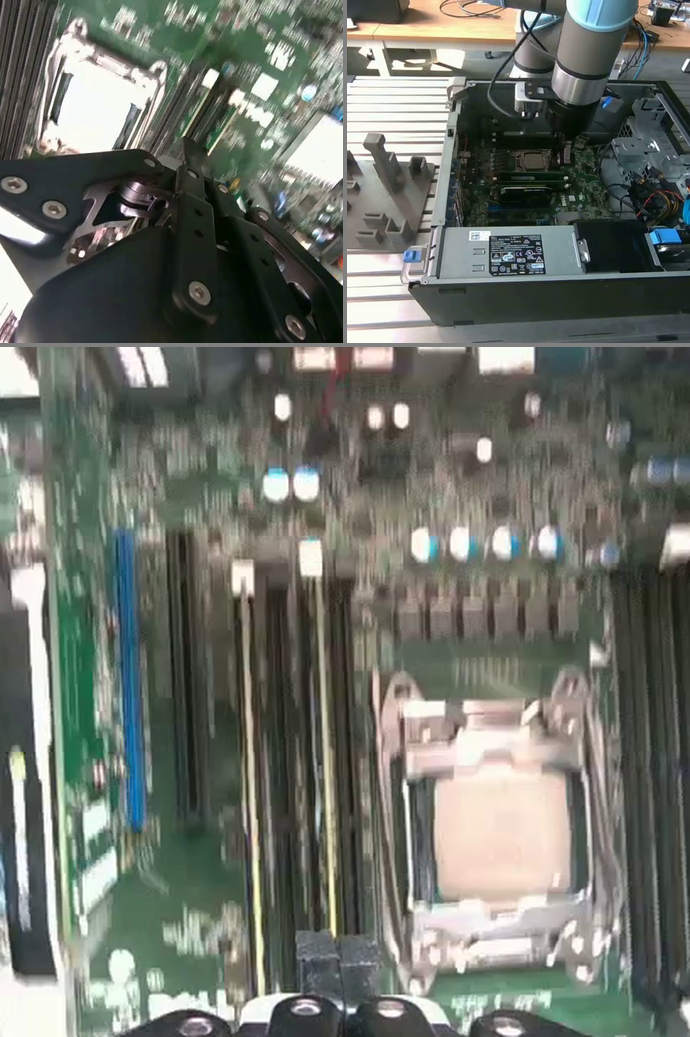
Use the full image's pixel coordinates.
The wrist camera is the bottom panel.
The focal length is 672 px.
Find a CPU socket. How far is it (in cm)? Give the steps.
Pixel: (496, 835)
Edge pixels: (482, 702), (504, 967)
Size in the image = sqrt((504 - 482)^2 + (967 - 702)^2) = 266 px
Physical size: about 8.5 cm
Distance from the camera = focal length * physical size / size in the image = 672 * 8.5 / 266 = 21.5 cm
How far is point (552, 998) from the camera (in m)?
0.22
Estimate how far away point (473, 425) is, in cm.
21.8
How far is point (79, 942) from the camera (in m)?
0.16
